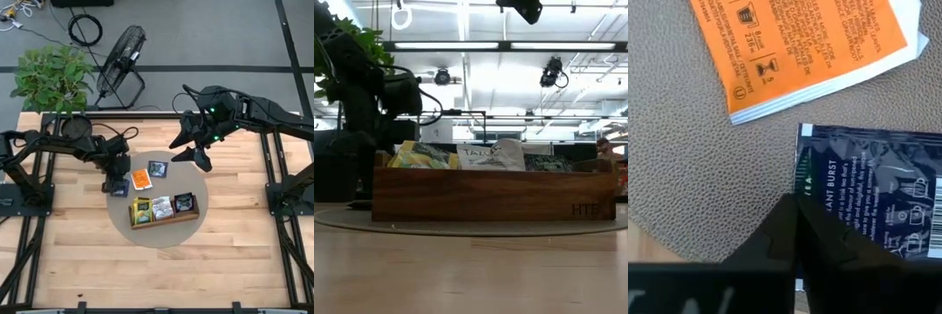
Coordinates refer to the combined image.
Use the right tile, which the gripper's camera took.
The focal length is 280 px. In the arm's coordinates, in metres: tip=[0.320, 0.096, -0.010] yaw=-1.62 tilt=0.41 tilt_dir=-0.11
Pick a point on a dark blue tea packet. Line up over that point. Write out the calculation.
Dark blue tea packet: at (899, 192)
Spot straight below the gripper: (797, 208)
Offset right in the picture ~ 0.039 m
Offset up in the picture ~ 0.006 m
Picture right, in the arm's axes = (cos(yaw), sin(yaw)) = (cos(-1.62), sin(-1.62)) = (-0.049, -0.999)
Picture up, in the arm's axes = (-sin(yaw), cos(yaw)) = (0.999, -0.049)
Move = offset right * picture right + offset up * picture up = 0.039 * (-0.049, -0.999) + 0.006 * (0.999, -0.049) = (0.004, -0.039) m
Goal = tip + move = (0.320, 0.096) + (0.004, -0.039) = (0.324, 0.057) m
Length of the move = sqrt(0.004**2 + (-0.039)**2) = 0.039 m
Lined up before moving (within 0.02 m)? 0.039 >= 0.02, so no
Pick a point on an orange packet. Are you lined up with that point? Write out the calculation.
Orange packet: at (804, 44)
Spot straight below the gripper: (797, 208)
Offset right in the picture ~ 0.002 m
Offset up in the picture ~ 0.060 m
Picture right, in the arm's axes = (cos(yaw), sin(yaw)) = (cos(-1.62), sin(-1.62)) = (-0.049, -0.999)
Picture up, in the arm's axes = (-sin(yaw), cos(yaw)) = (0.999, -0.049)
Move = offset right * picture right + offset up * picture up = 0.002 * (-0.049, -0.999) + 0.060 * (0.999, -0.049) = (0.060, -0.005) m
Goal = tip + move = (0.320, 0.096) + (0.060, -0.005) = (0.380, 0.091) m
Length of the move = sqrt(0.060**2 + (-0.005)**2) = 0.060 m
Lined up (within 0.02 m)? 0.060 >= 0.02, so no
